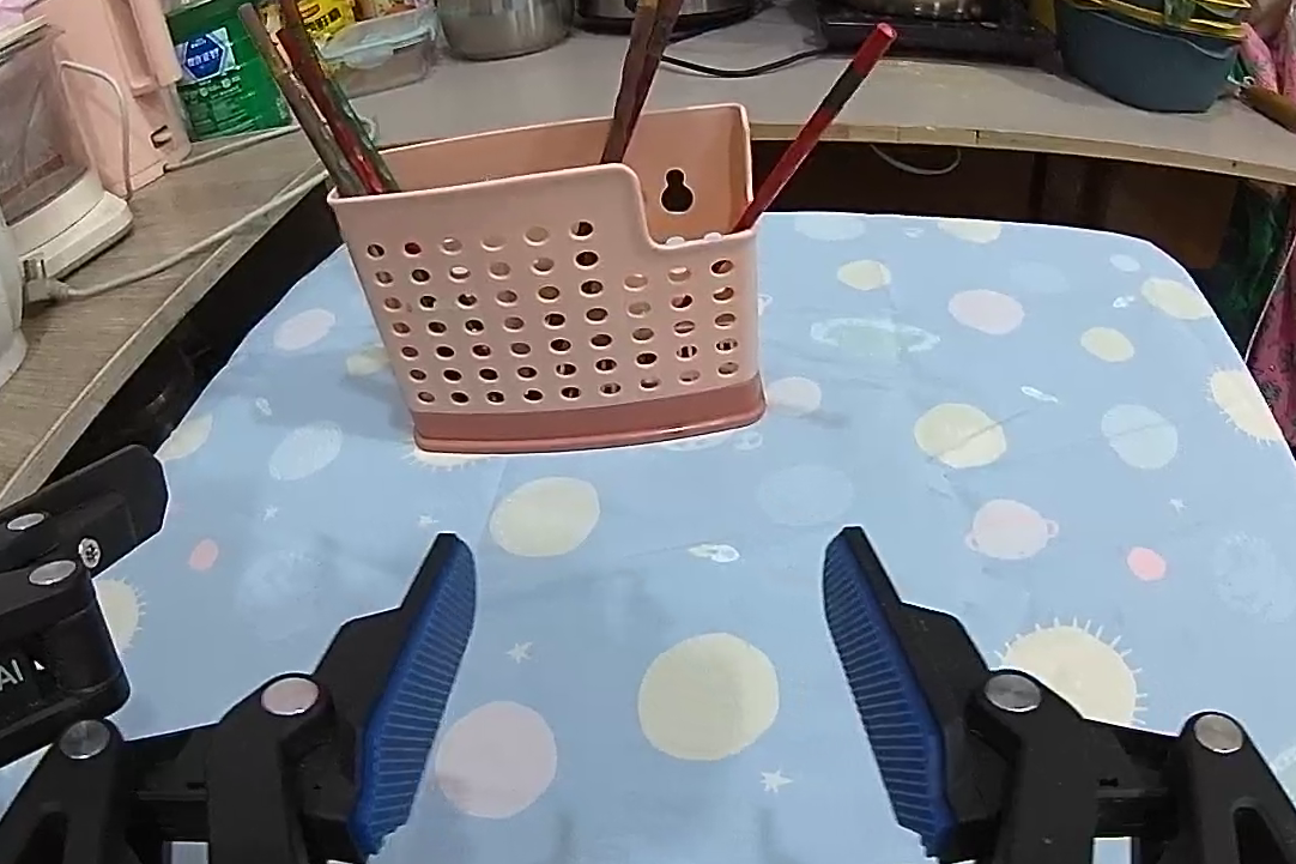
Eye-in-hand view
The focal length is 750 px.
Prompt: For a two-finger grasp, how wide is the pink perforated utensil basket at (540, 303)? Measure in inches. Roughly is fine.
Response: Something like 7 inches.

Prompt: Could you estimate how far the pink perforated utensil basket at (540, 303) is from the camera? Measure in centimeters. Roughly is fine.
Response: I'd estimate 32 centimeters.

